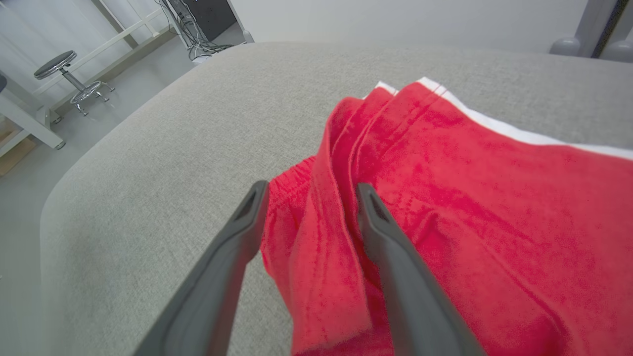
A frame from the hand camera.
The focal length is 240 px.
Going by depth from the camera, is the spot at (549, 112) the nearer one relative to the spot at (213, 302)?
Options: No | Yes
No
The spot at (199, 14) or the spot at (368, 157), farther from camera?
Options: the spot at (368, 157) | the spot at (199, 14)
the spot at (199, 14)
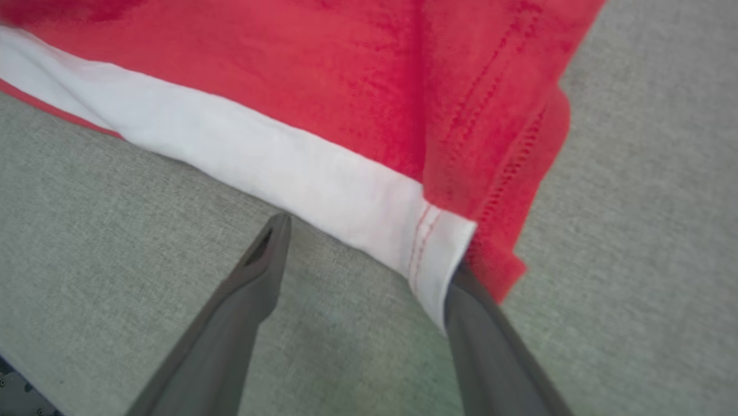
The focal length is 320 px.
Going by depth from the camera, is the spot at (109, 167) the nearer one relative to the spot at (215, 308)?
Options: No | Yes
No
The spot at (312, 368) or the spot at (217, 379), farther from camera?
Options: the spot at (217, 379) | the spot at (312, 368)
the spot at (312, 368)
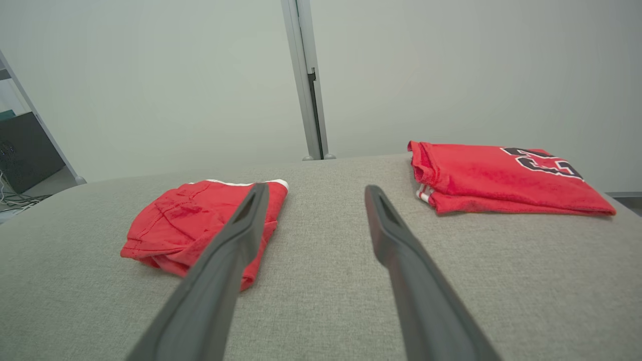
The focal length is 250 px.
Going by depth from the camera, is the spot at (272, 57) the nearer one relative to the spot at (389, 180)?
Options: No | Yes
No
The spot at (399, 53) or the spot at (223, 321), farther from camera?
Options: the spot at (223, 321) | the spot at (399, 53)
the spot at (399, 53)
